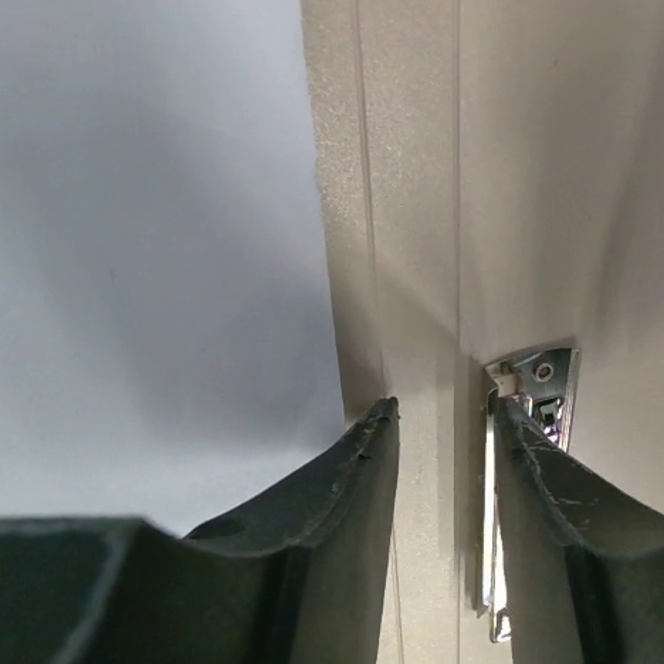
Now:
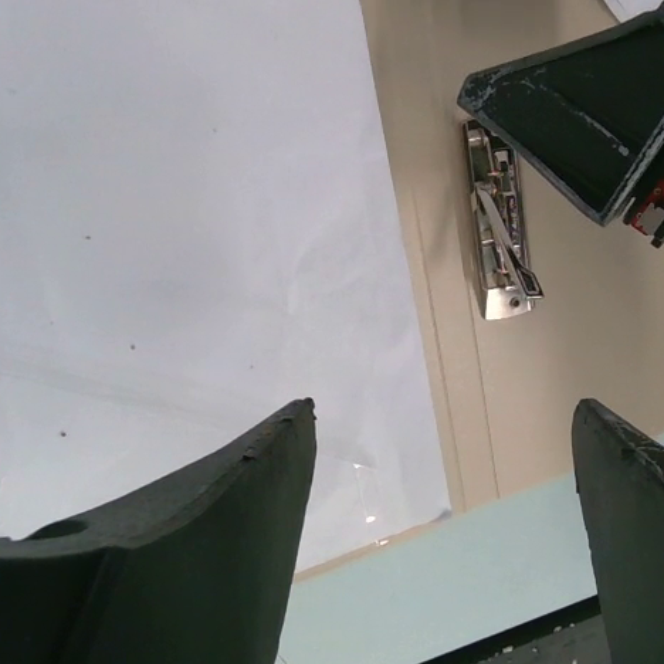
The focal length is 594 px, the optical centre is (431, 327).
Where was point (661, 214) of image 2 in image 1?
moved
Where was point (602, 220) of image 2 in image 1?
moved
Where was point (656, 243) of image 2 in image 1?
moved
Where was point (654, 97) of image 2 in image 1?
moved
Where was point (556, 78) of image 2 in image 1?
moved
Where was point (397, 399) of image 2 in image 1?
hidden
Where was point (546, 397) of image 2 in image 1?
hidden
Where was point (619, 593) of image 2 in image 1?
on the gripper
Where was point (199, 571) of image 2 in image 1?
on the gripper
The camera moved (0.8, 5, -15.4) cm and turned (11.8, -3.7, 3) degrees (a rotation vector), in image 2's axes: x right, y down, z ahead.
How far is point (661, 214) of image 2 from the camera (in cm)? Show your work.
Match in image 1: it moved, so can't triangulate
Depth ≈ 19.6 cm
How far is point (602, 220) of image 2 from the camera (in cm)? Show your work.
Match in image 1: it moved, so can't triangulate
Depth ≈ 20.2 cm
